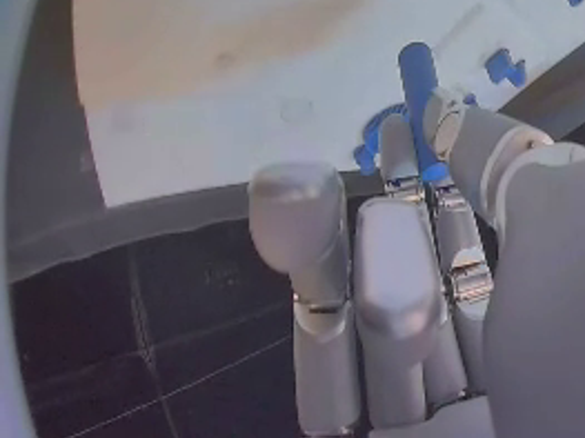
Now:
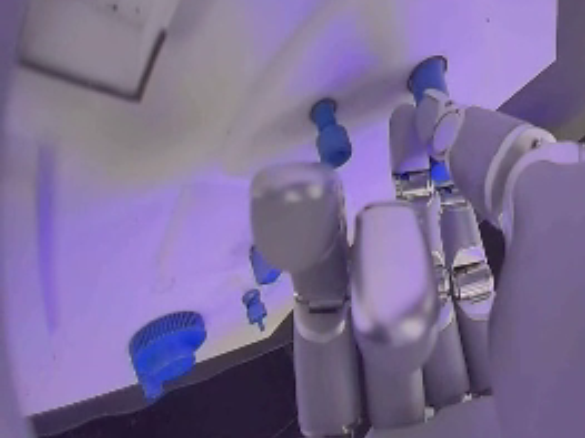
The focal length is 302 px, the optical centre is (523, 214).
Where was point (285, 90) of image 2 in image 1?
out of view
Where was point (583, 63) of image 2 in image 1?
out of view
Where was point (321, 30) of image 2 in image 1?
out of view
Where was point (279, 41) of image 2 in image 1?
out of view
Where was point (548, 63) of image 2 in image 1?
out of view
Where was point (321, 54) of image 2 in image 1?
out of view
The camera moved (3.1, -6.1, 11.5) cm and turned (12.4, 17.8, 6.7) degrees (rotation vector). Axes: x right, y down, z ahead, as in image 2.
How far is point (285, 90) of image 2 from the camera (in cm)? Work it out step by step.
Same point in image 1: out of view, so can't triangulate
Estimated depth ≈ 8.4 cm
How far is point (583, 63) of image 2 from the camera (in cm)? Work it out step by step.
Same point in image 1: out of view, so can't triangulate
Estimated depth ≈ 28.8 cm
